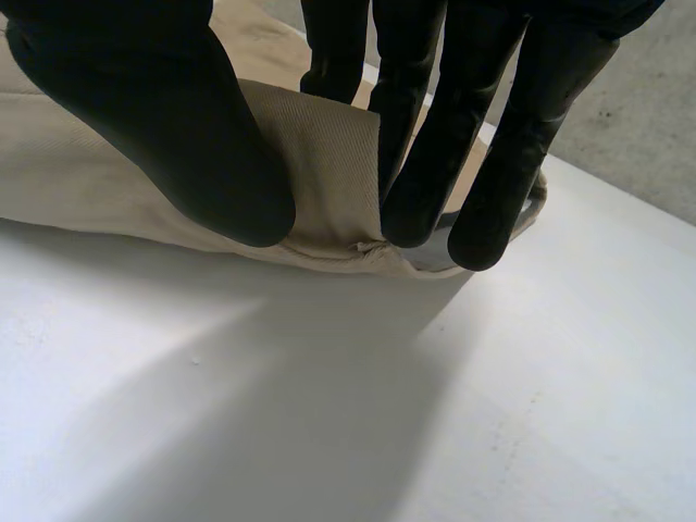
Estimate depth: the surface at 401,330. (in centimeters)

19.9

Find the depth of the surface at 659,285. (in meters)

0.341

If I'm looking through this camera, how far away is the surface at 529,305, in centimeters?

25.3

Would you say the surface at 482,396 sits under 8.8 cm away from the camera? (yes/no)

No

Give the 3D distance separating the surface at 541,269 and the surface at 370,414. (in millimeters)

194

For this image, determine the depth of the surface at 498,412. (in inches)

7.1

